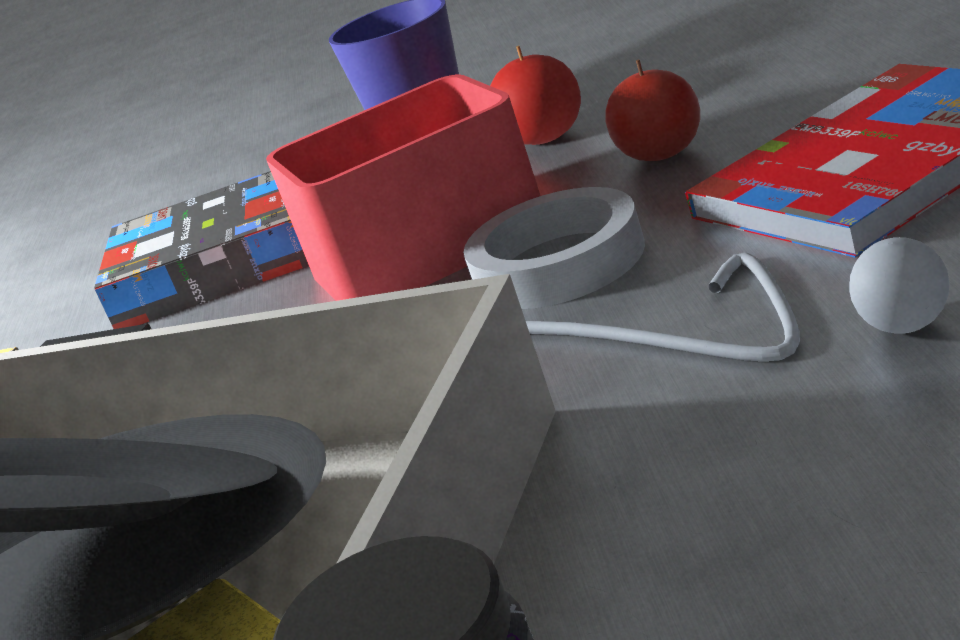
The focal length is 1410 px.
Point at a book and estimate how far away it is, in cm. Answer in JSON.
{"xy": [847, 166], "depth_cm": 76.3}
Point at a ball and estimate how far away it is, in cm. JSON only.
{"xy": [899, 285], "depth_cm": 60.6}
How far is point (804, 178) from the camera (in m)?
0.77
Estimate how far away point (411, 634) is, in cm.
38.3
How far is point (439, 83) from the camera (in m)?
0.91
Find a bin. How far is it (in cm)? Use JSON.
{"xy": [404, 189], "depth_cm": 81.7}
